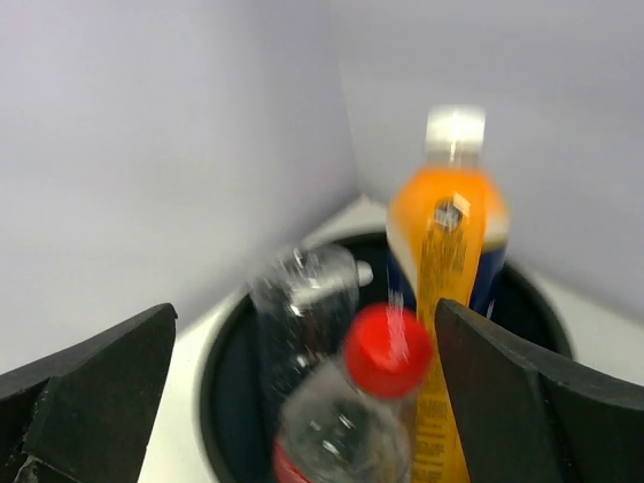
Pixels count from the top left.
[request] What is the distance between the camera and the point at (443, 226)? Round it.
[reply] 21 cm.
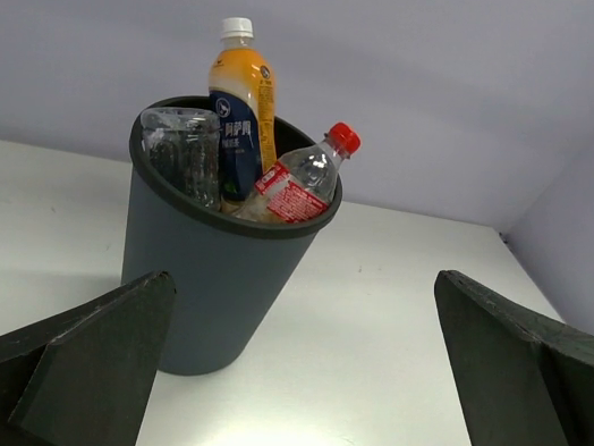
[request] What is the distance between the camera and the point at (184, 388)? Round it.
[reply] 47 cm.
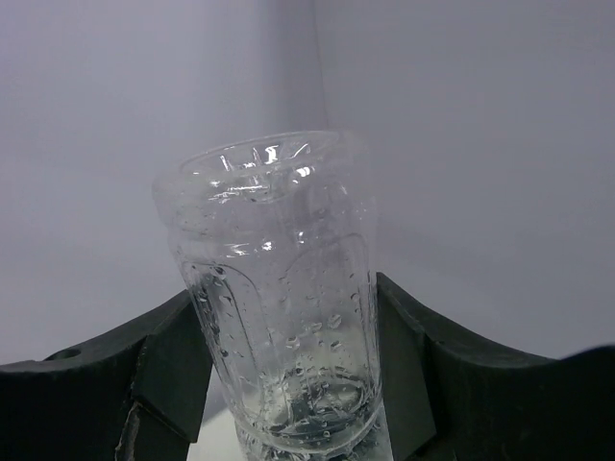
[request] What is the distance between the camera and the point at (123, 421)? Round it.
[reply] 7 cm.
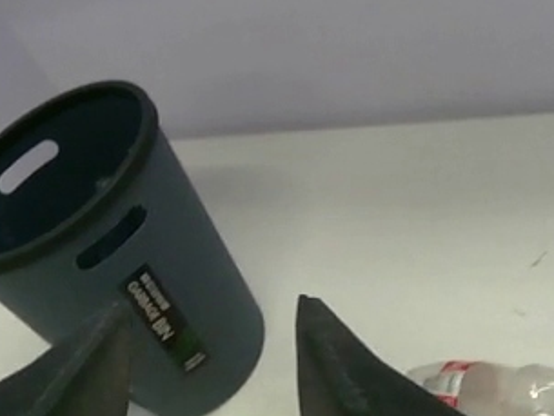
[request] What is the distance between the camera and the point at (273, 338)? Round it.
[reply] 65 cm.
